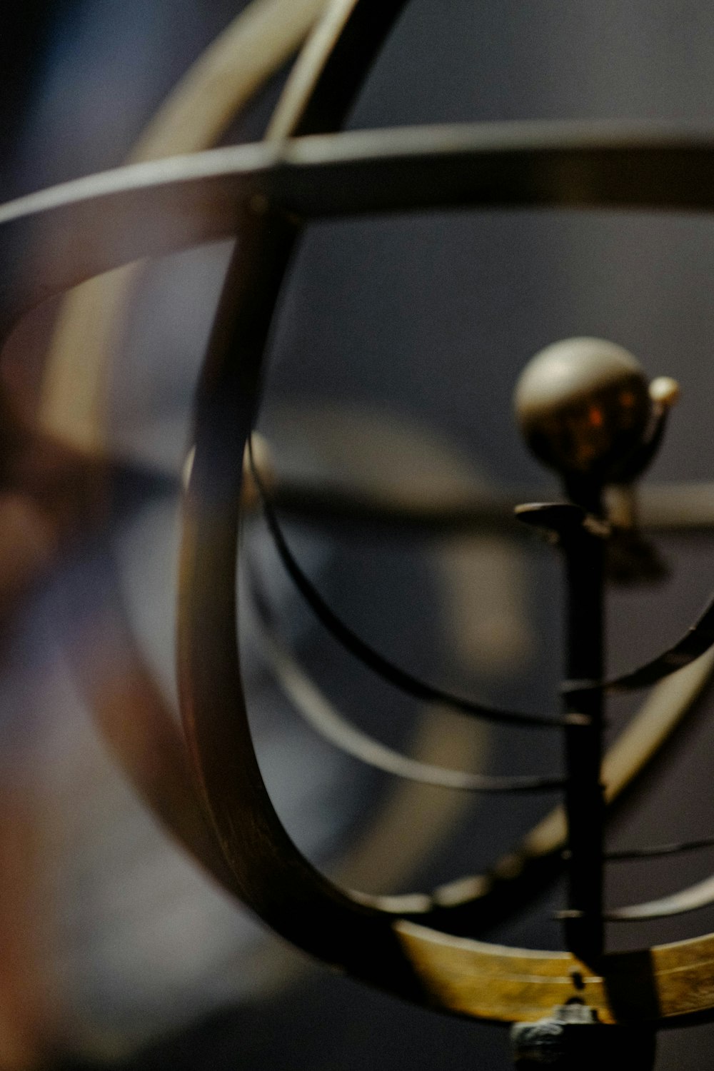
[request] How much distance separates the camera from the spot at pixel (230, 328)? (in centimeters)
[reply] 29.9
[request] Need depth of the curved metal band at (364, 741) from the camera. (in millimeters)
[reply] 415
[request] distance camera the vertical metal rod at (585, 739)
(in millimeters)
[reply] 358
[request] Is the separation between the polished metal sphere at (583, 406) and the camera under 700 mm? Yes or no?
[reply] yes
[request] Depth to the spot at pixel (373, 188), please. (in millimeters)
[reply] 283
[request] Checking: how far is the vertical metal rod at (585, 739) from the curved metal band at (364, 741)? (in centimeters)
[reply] 7.2
